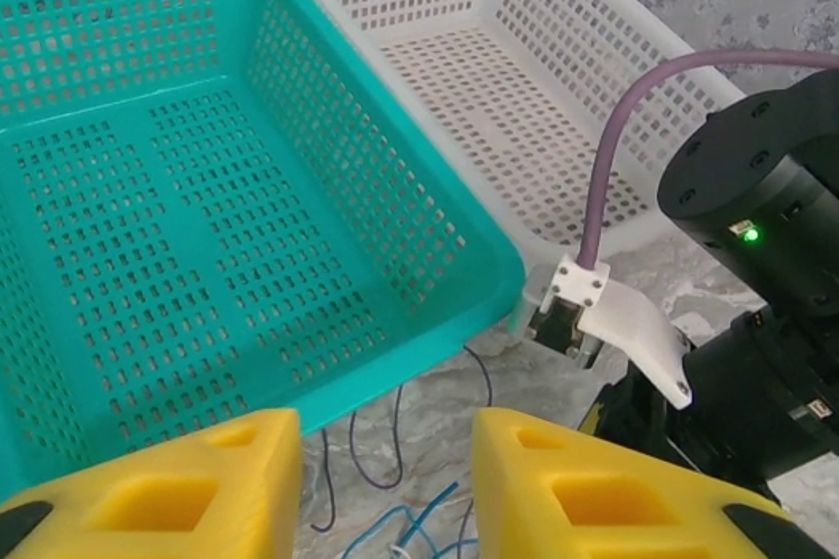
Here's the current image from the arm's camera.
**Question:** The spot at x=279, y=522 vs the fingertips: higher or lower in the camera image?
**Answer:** In the camera image, the spot at x=279, y=522 appears lower than the fingertips.

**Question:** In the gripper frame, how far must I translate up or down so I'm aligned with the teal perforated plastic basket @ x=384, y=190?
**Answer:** The gripper should go 95mm down.

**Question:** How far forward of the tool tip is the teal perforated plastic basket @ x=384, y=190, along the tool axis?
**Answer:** Looks like 304mm.

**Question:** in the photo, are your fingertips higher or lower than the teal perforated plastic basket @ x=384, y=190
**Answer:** The fingertips are lower in the photo.

